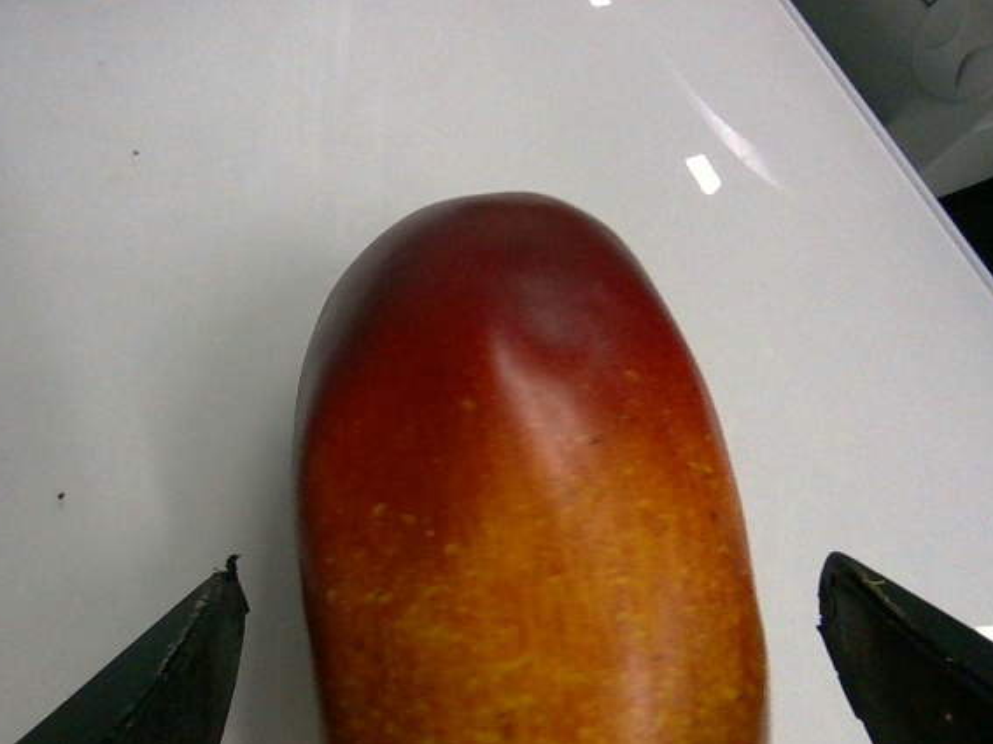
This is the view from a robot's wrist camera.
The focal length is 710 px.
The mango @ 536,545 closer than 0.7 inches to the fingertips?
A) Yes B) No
B
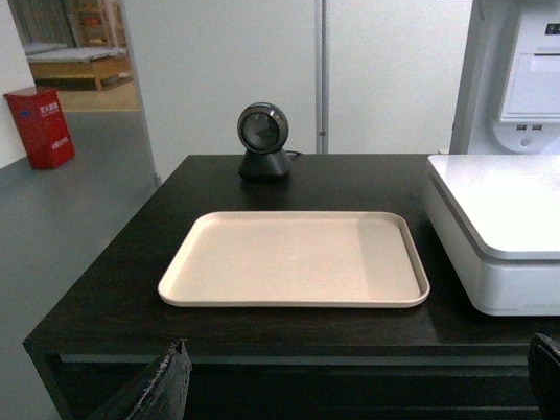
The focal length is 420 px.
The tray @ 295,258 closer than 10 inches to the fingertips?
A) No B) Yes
A
